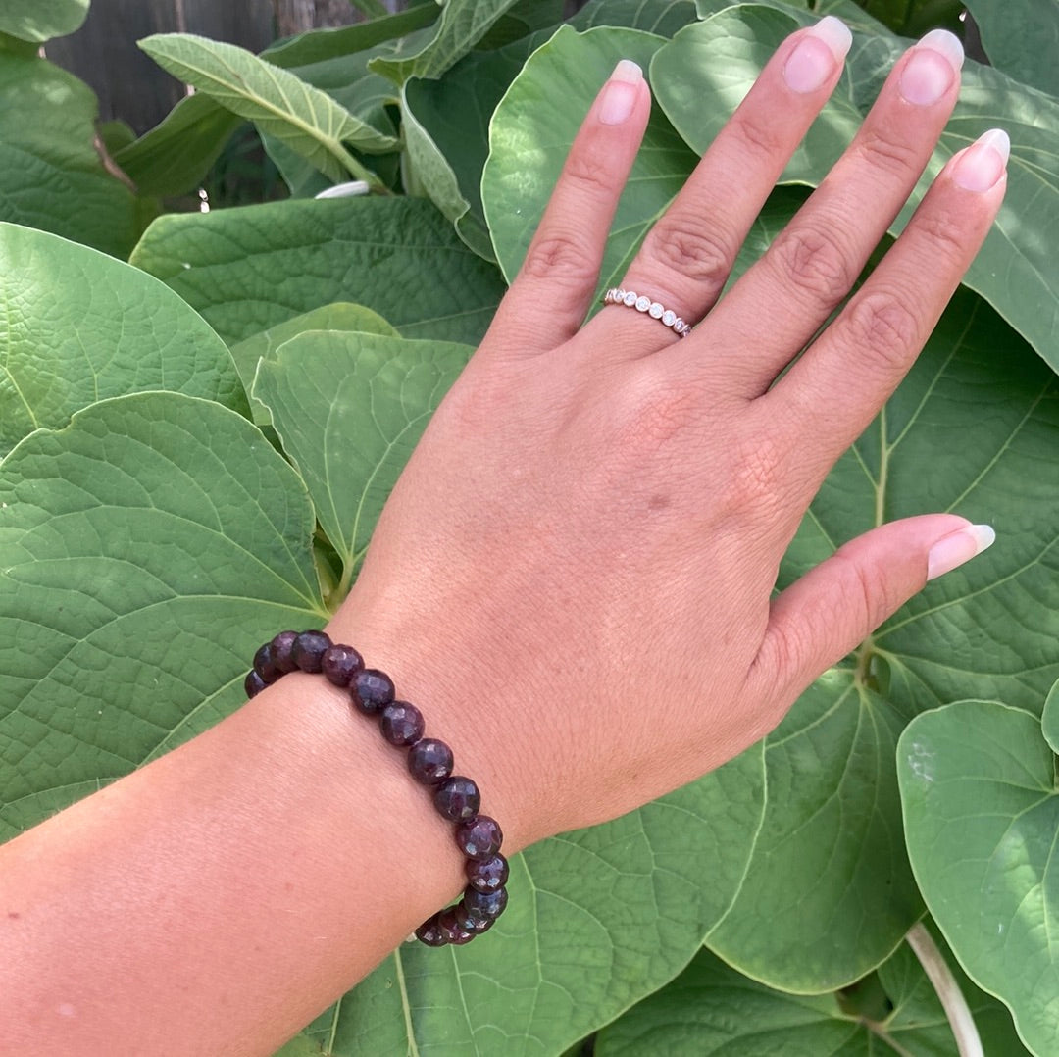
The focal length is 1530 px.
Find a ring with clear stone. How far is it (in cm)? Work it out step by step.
Location: (647, 308)
Endpoints: (608, 290), (690, 329)
Size in pixels = √((690 − 608)² + (329 − 290)²) = 91 px
Physical size ≈ 1.9 cm
Depth = focal length × physical size / size in pixels = 1530 × 1.9 / 91 = 31.9 cm
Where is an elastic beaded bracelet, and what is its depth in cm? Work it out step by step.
Location: (420, 767)
Endpoints: (305, 631), (502, 911)
Size in pixels = √((502 − 305)² + (911 − 631)²) = 342 px
Physical size ≈ 6.4 cm
Depth = focal length × physical size / size in pixels = 1530 × 6.4 / 342 = 28.6 cm
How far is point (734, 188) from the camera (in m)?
0.33
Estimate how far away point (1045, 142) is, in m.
0.39
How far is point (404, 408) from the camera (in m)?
0.37
